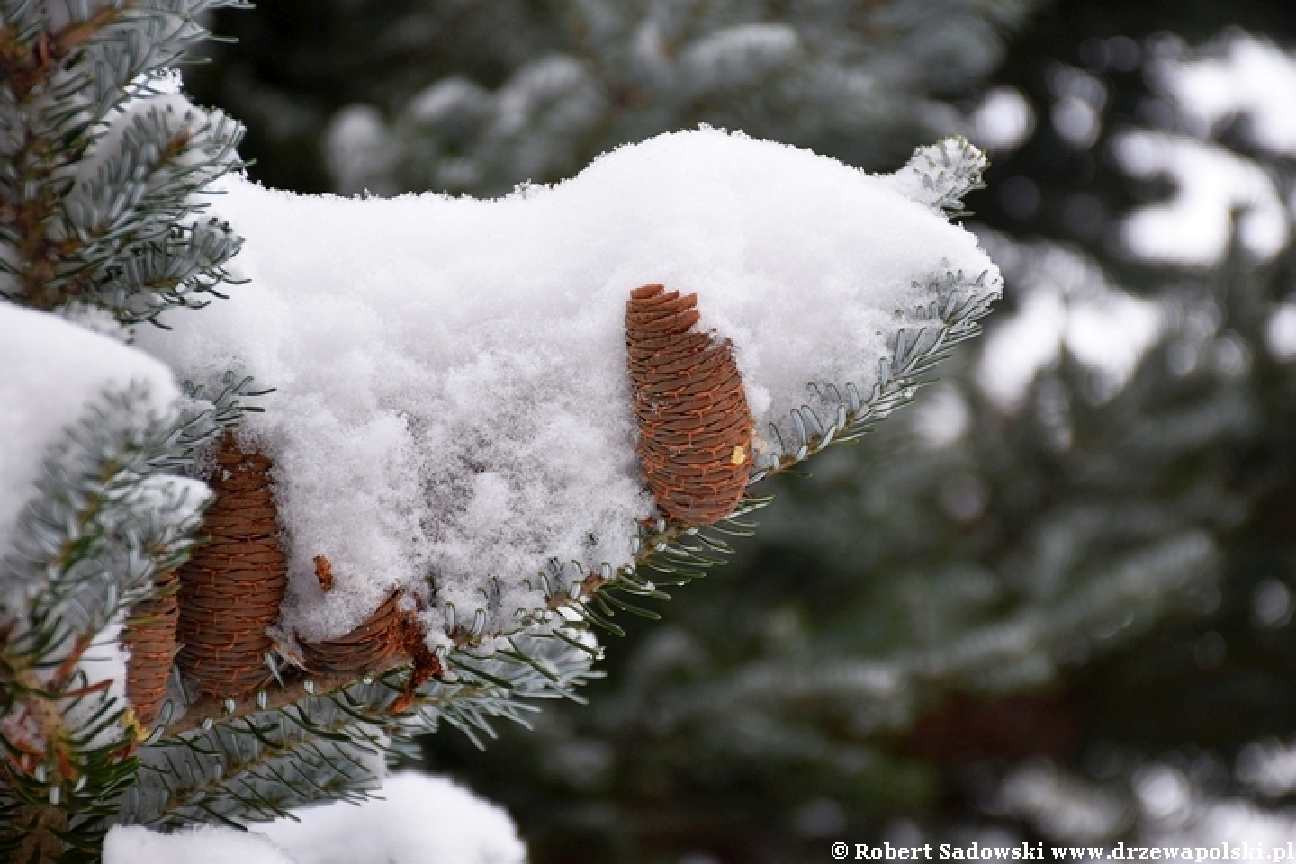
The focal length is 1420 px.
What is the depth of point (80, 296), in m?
0.357
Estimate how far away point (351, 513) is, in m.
0.391
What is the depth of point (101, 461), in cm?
30.2
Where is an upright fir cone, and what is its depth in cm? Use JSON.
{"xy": [233, 580], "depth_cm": 37.4}
